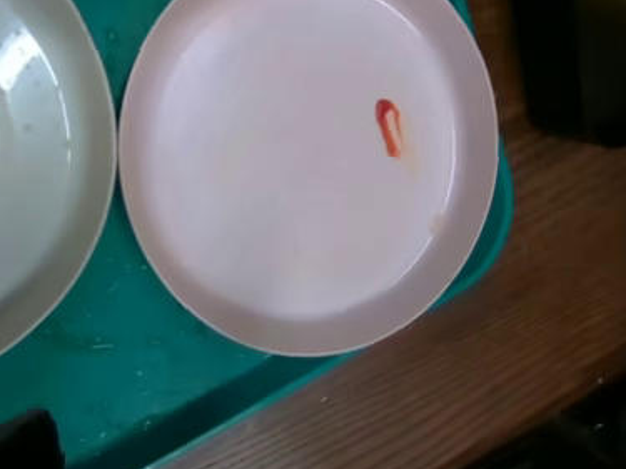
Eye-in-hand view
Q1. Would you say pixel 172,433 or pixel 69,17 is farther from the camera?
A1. pixel 172,433

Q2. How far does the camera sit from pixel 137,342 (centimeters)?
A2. approx. 24.3 centimeters

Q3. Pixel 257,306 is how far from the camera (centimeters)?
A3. approx. 25.8 centimeters

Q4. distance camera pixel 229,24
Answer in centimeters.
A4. approx. 23.6 centimeters

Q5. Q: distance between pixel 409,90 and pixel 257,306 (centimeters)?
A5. approx. 13.2 centimeters

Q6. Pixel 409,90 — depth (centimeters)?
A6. approx. 27.7 centimeters

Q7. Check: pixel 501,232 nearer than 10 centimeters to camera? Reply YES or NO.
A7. NO

